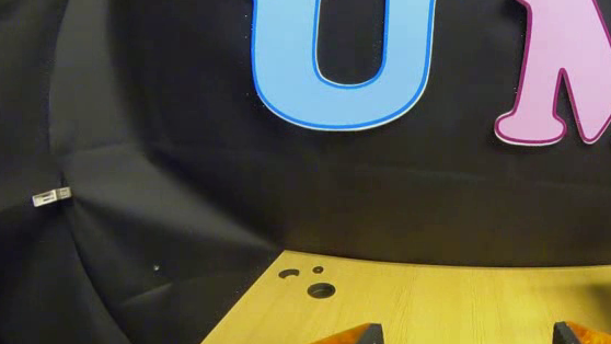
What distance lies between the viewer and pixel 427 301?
51.8 cm

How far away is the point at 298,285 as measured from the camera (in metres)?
0.63

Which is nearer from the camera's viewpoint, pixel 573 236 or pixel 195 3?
pixel 573 236

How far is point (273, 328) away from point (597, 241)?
0.59 metres

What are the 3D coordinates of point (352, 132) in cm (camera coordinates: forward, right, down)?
(53.6, 7.0, -6.9)

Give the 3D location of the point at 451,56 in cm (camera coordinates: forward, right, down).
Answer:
(44.0, 19.4, -18.9)

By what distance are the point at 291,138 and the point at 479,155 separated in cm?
29.9

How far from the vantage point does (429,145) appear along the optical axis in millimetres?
502

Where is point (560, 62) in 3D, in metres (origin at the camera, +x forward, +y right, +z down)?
(0.377, 0.344, -0.186)

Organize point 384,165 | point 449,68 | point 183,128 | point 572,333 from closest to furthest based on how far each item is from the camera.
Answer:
point 572,333, point 449,68, point 384,165, point 183,128

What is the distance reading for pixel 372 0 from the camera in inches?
17.54

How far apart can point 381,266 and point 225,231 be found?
1.081 feet

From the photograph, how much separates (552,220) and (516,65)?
12.21 inches

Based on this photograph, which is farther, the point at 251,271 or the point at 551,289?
the point at 251,271

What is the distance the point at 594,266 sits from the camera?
19.14 inches

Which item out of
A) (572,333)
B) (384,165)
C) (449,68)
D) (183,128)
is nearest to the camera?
(572,333)

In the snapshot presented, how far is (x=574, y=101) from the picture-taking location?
386 mm

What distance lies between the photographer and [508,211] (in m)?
0.50

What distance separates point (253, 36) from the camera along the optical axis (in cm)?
52.3

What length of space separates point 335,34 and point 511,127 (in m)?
0.31

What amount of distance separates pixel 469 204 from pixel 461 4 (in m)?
0.36

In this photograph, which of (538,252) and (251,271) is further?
(251,271)

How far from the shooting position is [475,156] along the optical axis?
0.48 meters
